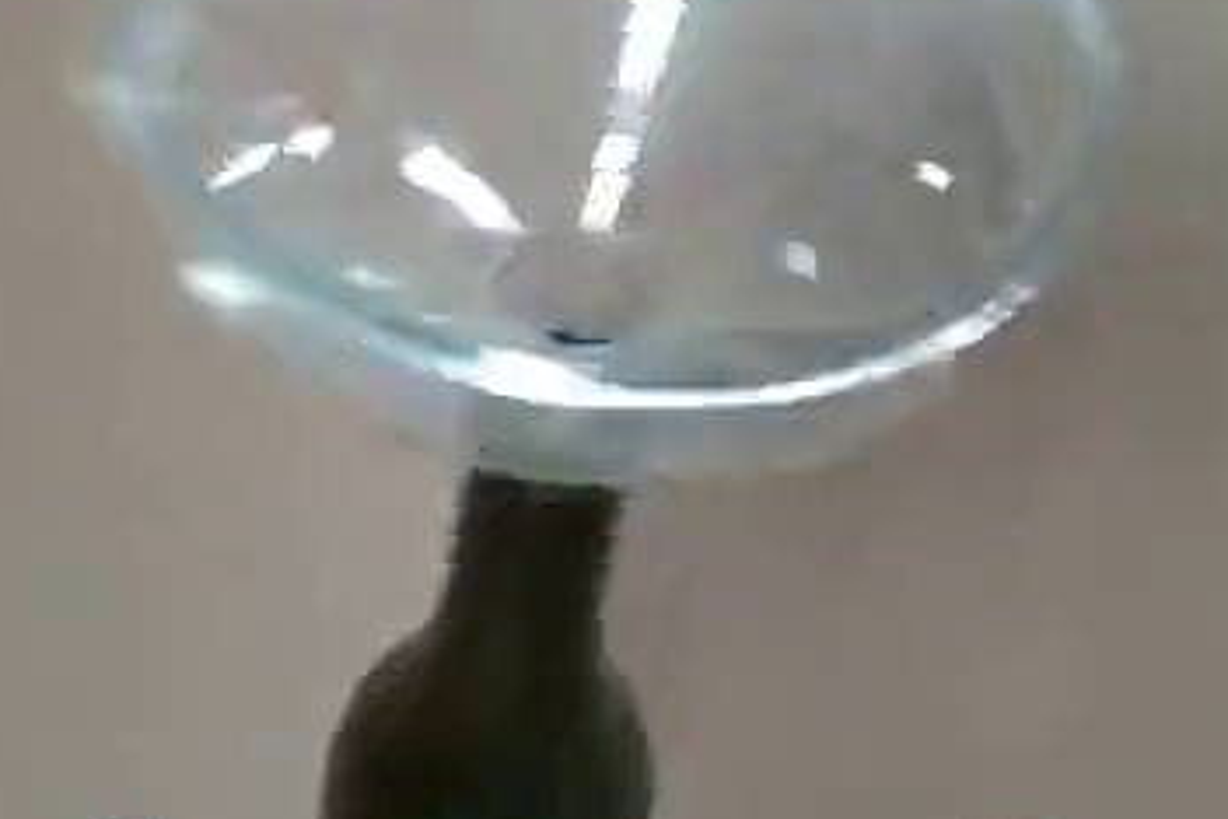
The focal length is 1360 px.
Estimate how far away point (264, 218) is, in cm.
16.3
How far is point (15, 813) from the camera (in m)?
0.446
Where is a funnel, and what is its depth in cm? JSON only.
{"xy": [596, 82], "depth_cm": 20.3}
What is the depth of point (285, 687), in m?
0.487
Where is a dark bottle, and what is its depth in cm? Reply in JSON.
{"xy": [491, 782], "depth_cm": 28.9}
